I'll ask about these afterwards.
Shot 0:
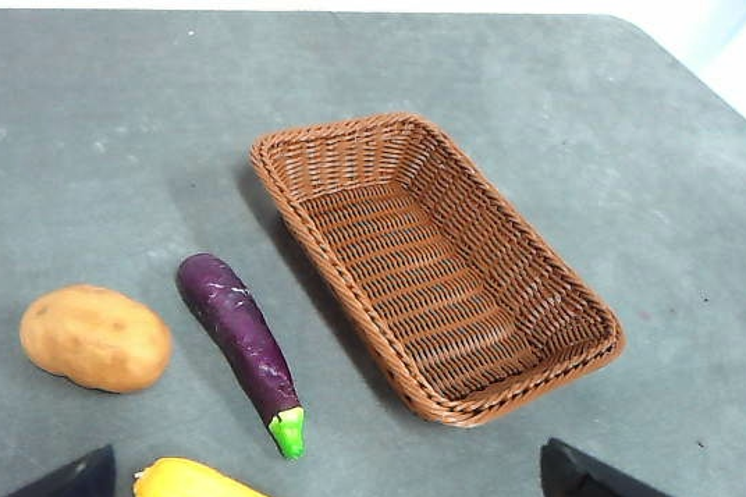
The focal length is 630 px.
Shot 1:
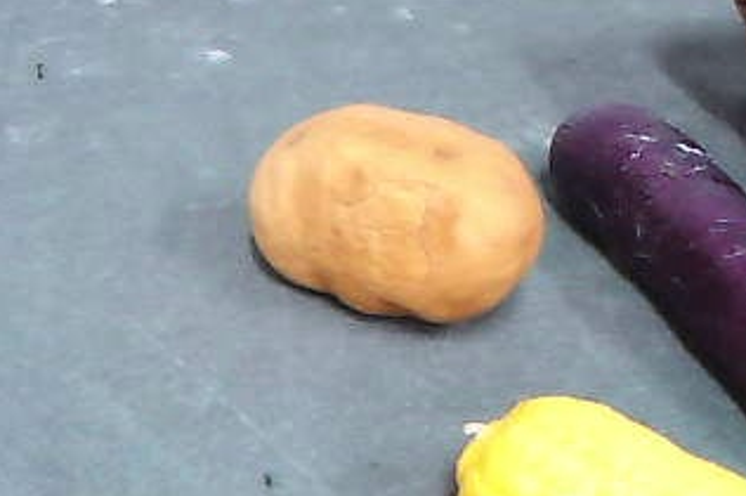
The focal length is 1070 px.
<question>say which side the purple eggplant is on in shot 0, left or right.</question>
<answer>left</answer>
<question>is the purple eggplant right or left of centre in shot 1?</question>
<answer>right</answer>
